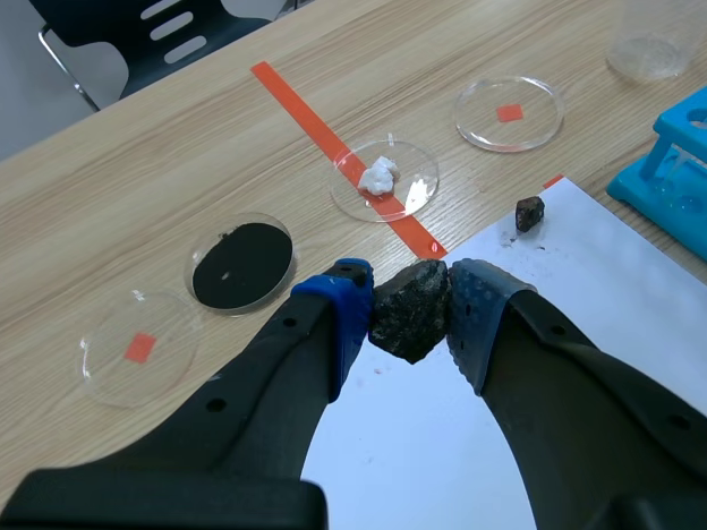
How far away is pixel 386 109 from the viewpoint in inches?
16.42

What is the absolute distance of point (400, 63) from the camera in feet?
1.473

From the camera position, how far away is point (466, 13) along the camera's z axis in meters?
0.476

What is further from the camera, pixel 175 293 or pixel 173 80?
pixel 173 80

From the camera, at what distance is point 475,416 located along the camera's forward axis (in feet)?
0.860

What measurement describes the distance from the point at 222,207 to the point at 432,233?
0.180 metres

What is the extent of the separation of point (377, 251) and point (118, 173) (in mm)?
272

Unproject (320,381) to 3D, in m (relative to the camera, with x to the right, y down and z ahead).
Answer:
(-0.008, 0.028, 0.107)

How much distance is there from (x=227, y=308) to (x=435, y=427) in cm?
16.8

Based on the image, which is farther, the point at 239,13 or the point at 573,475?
the point at 239,13

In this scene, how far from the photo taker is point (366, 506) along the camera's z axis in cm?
24.6

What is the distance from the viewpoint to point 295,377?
90mm

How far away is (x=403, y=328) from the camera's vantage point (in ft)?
0.417

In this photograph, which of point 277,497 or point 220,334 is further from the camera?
point 220,334

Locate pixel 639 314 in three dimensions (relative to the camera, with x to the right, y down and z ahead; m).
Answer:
(0.182, 0.031, 0.278)

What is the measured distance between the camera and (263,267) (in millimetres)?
340

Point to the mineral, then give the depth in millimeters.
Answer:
(409, 327), 127 millimeters

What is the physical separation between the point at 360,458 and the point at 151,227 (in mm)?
263
